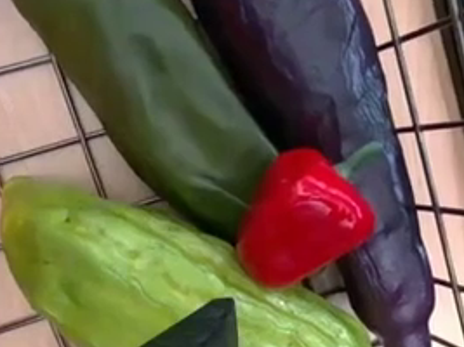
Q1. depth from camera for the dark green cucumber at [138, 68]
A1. Looks like 14.9 centimeters.

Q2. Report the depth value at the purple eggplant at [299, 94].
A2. That's 15.6 centimeters.

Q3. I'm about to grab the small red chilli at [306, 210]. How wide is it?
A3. Approximately 3.6 centimeters.

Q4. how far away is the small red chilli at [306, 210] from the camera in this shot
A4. 14.1 centimeters.

